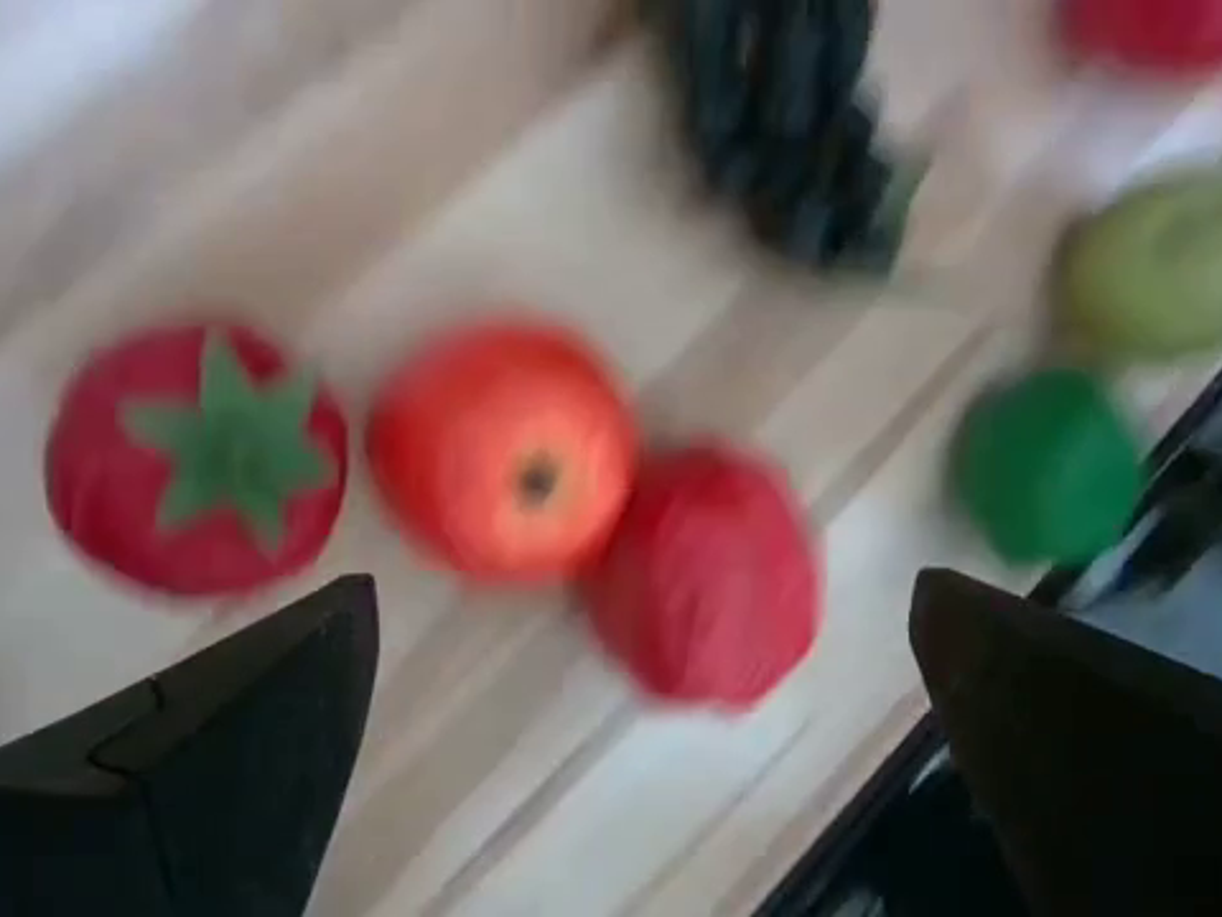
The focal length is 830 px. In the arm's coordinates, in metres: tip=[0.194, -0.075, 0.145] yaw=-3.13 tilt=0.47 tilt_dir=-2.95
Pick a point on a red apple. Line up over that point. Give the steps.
Red apple: pixel (505, 452)
Spot straight below the gripper: (406, 435)
Gap right in the picture ~ 0.020 m
Gap up in the picture ~ -0.002 m
Picture right, in the arm's axes = (cos(yaw), sin(yaw)) = (cos(-3.13), sin(-3.13)) = (-1.000, -0.012)
Picture up, in the arm's axes = (-sin(yaw), cos(yaw)) = (0.012, -1.000)
Move = gap right * picture right + gap up * picture up = 0.020 * (-1.000, -0.012) + (-0.002) * (0.012, -1.000) = (-0.020, 0.002) m
Target = tip + move = (0.194, -0.075) + (-0.020, 0.002) = (0.174, -0.073) m
Distance to move = sqrt((-0.020)**2 + 0.002**2) = 0.02010 m
Lined up to begin with (within 0.02 m)? 0.02010 >= 0.02, so no
